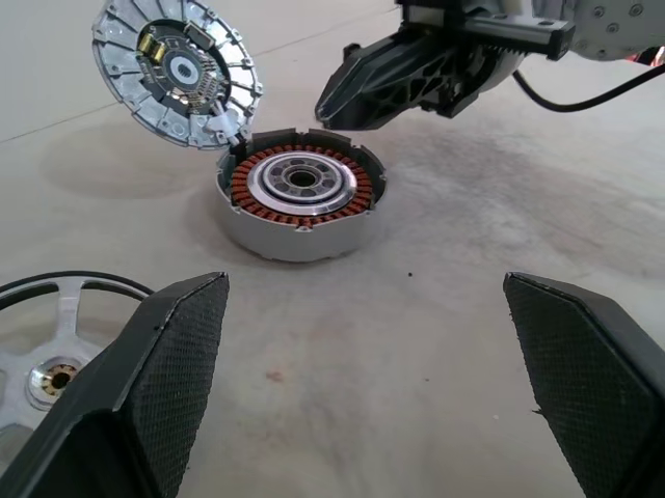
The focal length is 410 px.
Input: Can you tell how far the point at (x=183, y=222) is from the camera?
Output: 22.2 cm.
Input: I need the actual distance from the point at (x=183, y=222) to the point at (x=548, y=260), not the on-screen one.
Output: 20.5 cm.
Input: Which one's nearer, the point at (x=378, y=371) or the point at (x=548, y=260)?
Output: The point at (x=378, y=371).
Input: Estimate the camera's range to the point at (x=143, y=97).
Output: 19.7 cm.
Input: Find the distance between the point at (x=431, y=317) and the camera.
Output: 19.4 cm.
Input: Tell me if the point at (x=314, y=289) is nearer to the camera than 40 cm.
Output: Yes.
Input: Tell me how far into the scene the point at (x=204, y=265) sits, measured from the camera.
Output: 20.2 cm.
